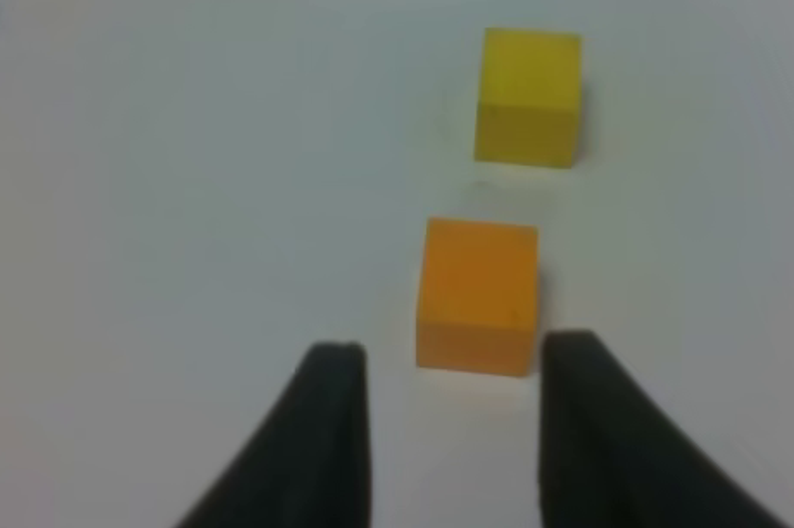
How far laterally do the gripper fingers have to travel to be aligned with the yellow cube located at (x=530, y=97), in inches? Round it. right 2 inches
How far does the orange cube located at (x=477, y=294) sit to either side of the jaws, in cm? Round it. right 3 centimeters
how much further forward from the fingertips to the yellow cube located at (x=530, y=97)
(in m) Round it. 0.28 meters
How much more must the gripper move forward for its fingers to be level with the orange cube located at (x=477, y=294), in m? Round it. 0.21 meters
